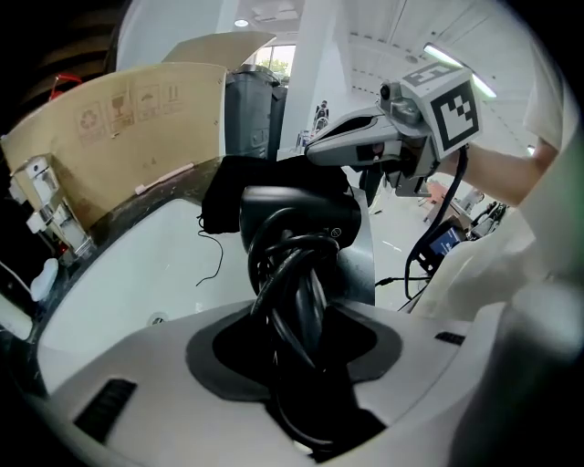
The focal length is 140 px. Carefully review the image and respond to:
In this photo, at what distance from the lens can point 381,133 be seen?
3.93 inches

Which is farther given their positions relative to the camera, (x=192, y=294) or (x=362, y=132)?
(x=192, y=294)

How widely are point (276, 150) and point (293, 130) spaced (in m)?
0.29

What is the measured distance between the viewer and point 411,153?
104 mm

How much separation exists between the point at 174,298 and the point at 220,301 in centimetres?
9.9

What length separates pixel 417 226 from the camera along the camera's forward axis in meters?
2.04

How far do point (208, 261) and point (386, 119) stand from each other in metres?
0.34

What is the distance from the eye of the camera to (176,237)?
226mm

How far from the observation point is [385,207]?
2.24 meters

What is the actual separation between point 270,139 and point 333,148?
131.1cm

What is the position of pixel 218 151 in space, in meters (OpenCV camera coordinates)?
(-0.254, -0.283, 0.404)

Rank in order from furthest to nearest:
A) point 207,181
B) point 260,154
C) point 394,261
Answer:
point 394,261, point 260,154, point 207,181

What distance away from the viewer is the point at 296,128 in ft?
3.48

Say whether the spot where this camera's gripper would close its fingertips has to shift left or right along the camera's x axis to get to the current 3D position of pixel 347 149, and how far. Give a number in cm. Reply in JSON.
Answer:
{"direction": "right", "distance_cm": 4.8}

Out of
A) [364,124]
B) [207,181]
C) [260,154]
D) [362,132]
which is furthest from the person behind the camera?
[260,154]

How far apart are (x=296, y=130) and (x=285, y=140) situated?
0.14m

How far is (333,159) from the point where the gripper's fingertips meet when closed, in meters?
0.14

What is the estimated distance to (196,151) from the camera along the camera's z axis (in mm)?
322

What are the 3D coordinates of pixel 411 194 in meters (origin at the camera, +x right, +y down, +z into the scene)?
(0.168, -0.054, 0.154)

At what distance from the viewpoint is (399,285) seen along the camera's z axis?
1.17m

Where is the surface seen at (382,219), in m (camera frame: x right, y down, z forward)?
(1.424, -0.221, 1.938)

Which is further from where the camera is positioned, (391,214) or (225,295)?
(391,214)

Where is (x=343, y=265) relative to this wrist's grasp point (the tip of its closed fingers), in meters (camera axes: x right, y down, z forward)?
(0.058, -0.011, 0.060)

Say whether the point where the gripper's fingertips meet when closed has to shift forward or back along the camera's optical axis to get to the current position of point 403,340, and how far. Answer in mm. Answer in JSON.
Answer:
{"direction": "back", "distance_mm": 65}

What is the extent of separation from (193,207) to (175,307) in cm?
20.2

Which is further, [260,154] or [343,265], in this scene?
[260,154]

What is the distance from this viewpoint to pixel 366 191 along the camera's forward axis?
169.2cm
